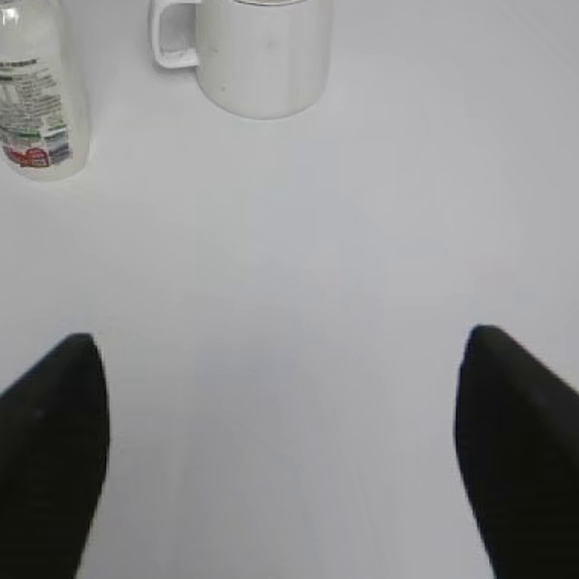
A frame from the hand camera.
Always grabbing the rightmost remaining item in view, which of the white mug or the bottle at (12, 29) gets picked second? The bottle.
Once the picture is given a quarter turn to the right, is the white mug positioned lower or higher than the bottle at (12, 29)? Lower.
